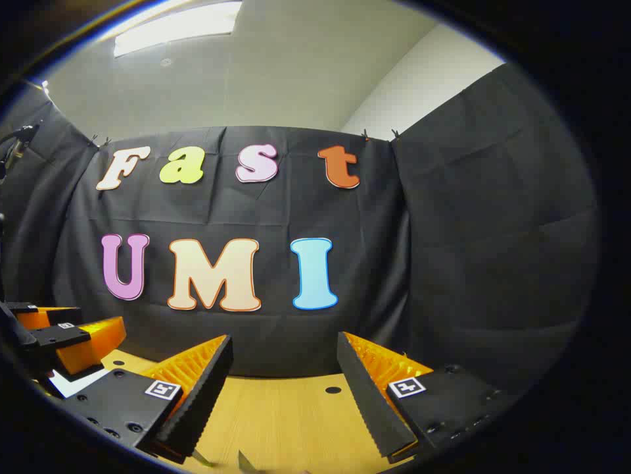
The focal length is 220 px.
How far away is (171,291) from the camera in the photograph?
2.101 ft

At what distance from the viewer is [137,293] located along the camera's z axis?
1.920ft

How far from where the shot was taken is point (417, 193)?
36.87 inches

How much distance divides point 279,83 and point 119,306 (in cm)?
249.5

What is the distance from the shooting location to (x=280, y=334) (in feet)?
2.307

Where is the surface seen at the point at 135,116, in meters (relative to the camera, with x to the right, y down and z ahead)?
(-2.311, -1.915, 1.561)

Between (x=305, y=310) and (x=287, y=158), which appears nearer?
(x=305, y=310)

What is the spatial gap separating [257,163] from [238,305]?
2.334ft

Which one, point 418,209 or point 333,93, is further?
point 333,93

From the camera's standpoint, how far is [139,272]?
2.001 ft

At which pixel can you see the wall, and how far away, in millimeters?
[259,329], 692 millimeters

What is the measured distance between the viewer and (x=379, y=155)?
1.086m

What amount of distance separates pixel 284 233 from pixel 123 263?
0.726 meters

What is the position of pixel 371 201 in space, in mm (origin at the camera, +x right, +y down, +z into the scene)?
(271, -192, 972)

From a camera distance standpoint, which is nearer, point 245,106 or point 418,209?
point 418,209

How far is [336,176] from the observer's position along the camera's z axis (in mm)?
978

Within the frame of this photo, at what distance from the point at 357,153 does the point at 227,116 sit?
2040 mm

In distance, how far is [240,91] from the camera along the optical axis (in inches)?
66.83

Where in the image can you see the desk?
(286, 415)
